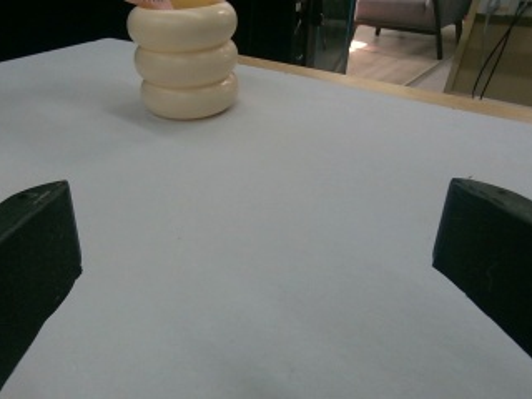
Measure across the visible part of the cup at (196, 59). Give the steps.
Actual span ≈ 9.6 cm
Endpoints: (135, 59), (236, 59)
Span in pixels = 236 - 135 = 101 px
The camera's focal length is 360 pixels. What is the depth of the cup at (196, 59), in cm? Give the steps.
Depth = focal length * actual span / span in pixels = 360 * 9.6 / 101 = 34.2 cm
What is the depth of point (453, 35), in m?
3.418
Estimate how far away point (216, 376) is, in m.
0.148
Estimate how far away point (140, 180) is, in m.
0.272
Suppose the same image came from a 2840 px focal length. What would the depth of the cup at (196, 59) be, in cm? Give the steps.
Depth = focal length * actual span / span in pixels = 2840 * 9.6 / 101 = 269.9 cm
